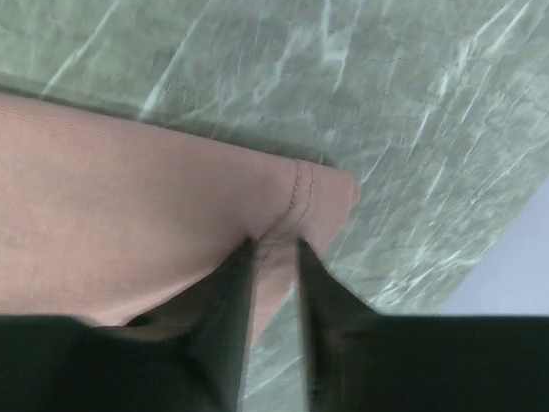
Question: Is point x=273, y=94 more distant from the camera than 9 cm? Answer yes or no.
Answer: yes

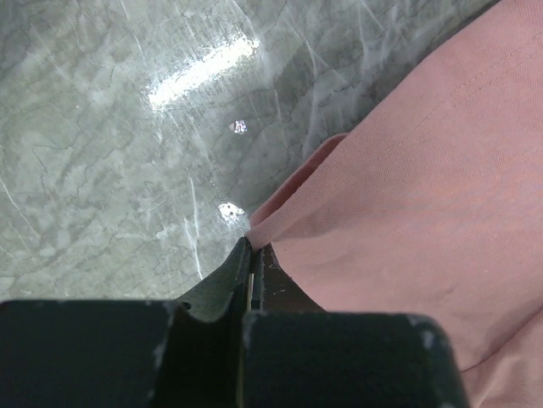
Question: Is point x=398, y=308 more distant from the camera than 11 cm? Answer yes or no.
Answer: yes

